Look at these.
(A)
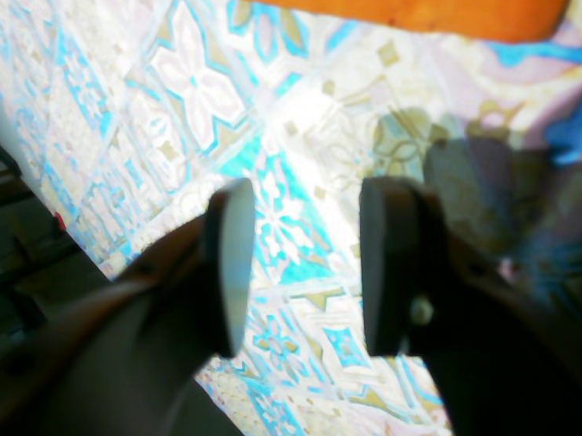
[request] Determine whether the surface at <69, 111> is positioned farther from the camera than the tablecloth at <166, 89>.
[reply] Yes.
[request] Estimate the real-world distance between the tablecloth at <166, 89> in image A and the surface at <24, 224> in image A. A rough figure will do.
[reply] 312 centimeters.
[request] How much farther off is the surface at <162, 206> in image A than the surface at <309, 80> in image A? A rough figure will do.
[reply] 21 centimeters.
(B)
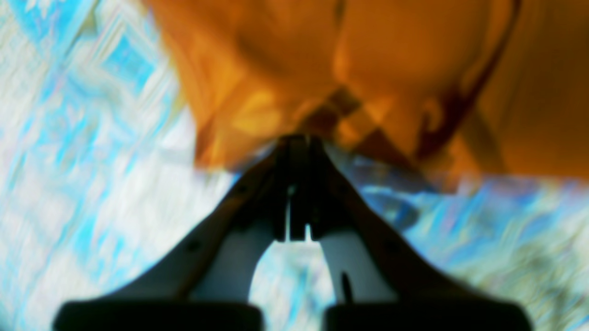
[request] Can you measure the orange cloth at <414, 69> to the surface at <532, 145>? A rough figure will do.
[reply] 6 centimeters.
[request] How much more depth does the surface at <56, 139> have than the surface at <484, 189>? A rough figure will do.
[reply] 7 centimeters.
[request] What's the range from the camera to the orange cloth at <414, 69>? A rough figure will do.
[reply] 11 centimeters.
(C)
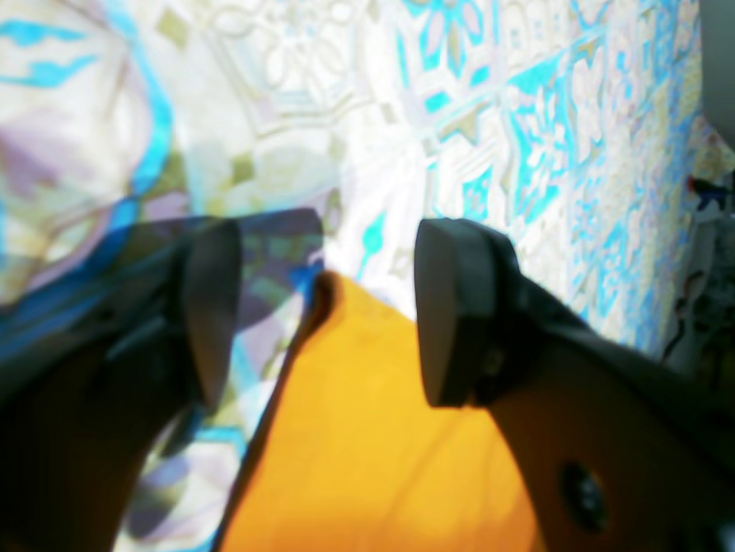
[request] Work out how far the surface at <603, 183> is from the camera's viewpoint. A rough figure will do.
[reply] 36 centimeters.
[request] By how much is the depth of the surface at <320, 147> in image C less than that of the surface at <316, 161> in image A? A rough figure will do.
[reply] 5 centimeters.
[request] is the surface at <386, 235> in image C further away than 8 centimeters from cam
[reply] Yes.
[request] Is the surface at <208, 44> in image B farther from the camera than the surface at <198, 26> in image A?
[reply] No.
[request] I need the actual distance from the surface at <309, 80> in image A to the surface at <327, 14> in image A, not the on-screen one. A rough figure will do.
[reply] 3 centimeters.
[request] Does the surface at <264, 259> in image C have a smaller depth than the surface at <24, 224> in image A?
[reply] Yes.
